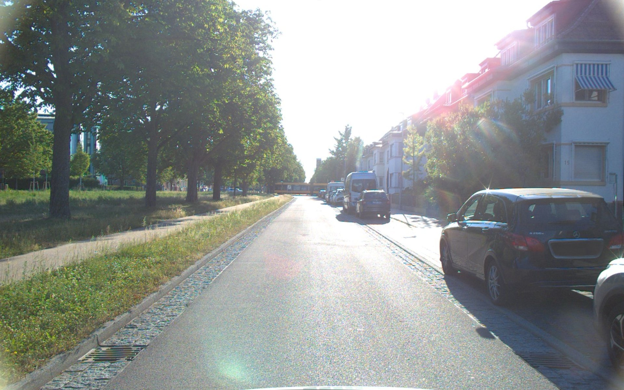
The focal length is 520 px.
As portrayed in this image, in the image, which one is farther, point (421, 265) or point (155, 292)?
point (421, 265)

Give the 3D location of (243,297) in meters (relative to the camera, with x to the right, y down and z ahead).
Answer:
(-1.03, 1.41, 7.34)

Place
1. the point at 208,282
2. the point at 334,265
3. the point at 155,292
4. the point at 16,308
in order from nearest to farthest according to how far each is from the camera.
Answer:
the point at 16,308
the point at 155,292
the point at 208,282
the point at 334,265

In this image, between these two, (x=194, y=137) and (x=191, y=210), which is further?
(x=194, y=137)

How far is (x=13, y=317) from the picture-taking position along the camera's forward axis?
5.51 metres

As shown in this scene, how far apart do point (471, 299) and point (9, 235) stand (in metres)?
10.6

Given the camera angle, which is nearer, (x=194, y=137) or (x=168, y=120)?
(x=168, y=120)

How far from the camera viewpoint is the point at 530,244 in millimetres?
6905

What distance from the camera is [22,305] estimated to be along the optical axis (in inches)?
231

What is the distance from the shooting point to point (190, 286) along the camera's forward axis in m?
8.30

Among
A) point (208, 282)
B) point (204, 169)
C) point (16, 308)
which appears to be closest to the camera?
point (16, 308)

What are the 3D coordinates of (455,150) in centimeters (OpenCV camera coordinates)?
(606, -171, 2301)

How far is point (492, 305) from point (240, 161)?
135ft

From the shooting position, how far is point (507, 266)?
7.09 m

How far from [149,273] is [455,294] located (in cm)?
492

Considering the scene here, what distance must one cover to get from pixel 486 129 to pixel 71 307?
62.0ft

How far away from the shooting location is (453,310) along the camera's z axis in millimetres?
6961

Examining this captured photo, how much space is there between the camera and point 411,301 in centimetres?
742

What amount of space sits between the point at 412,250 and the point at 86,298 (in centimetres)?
925

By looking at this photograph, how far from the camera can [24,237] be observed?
451 inches

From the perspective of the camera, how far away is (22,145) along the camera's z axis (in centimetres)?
5607

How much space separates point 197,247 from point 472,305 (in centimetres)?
693

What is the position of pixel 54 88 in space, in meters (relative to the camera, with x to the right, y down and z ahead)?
(-8.62, -3.23, 17.24)
